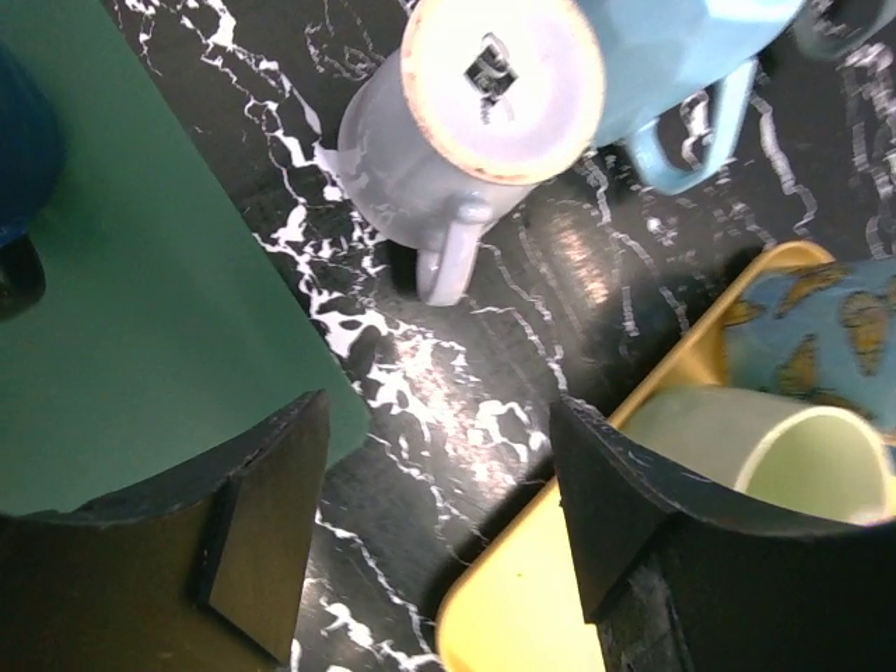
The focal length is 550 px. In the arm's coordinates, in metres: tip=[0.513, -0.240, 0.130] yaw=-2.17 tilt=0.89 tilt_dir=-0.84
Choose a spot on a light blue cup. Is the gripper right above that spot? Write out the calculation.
Light blue cup: pixel (667, 49)
Going straight down, the gripper lands at: (376, 378)
Error right in the image ≈ 0.083 m
Error up in the image ≈ 0.121 m
Image right, in the arm's axes = (cos(yaw), sin(yaw)) = (cos(-2.17), sin(-2.17)) = (-0.564, -0.826)
Image up, in the arm's axes = (-sin(yaw), cos(yaw)) = (0.826, -0.564)
Move = error right * image right + error up * image up = 0.083 * (-0.564, -0.826) + 0.121 * (0.826, -0.564) = (0.053, -0.137) m
Target = tip + move = (0.513, -0.240) + (0.053, -0.137) = (0.566, -0.377) m
Distance to move = sqrt(0.053^2 + (-0.137)^2) = 0.147 m
Lined up (within 0.02 m)? 0.147 >= 0.02, so no
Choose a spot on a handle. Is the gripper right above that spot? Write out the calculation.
Handle: pixel (445, 269)
Going straight down, the gripper lands at: (376, 378)
Error right in the image ≈ 0.017 m
Error up in the image ≈ 0.046 m
Image right, in the arm's axes = (cos(yaw), sin(yaw)) = (cos(-2.17), sin(-2.17)) = (-0.564, -0.826)
Image up, in the arm's axes = (-sin(yaw), cos(yaw)) = (0.826, -0.564)
Move = error right * image right + error up * image up = 0.017 * (-0.564, -0.826) + 0.046 * (0.826, -0.564) = (0.028, -0.040) m
Target = tip + move = (0.513, -0.240) + (0.028, -0.040) = (0.541, -0.280) m
Distance to move = sqrt(0.028^2 + (-0.040)^2) = 0.049 m
Lined up (within 0.02 m)? 0.049 >= 0.02, so no
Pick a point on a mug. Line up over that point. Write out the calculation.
Mug: pixel (804, 458)
Going straight down, the gripper lands at: (376, 378)
Error right in the image ≈ 0.191 m
Error up in the image ≈ -0.034 m
Image right, in the arm's axes = (cos(yaw), sin(yaw)) = (cos(-2.17), sin(-2.17)) = (-0.564, -0.826)
Image up, in the arm's axes = (-sin(yaw), cos(yaw)) = (0.826, -0.564)
Move = error right * image right + error up * image up = 0.191 * (-0.564, -0.826) + (-0.034) * (0.826, -0.564) = (-0.136, -0.139) m
Target = tip + move = (0.513, -0.240) + (-0.136, -0.139) = (0.377, -0.379) m
Distance to move = sqrt((-0.136)^2 + (-0.139)^2) = 0.194 m
Lined up to begin with (within 0.02 m)? 0.194 >= 0.02, so no
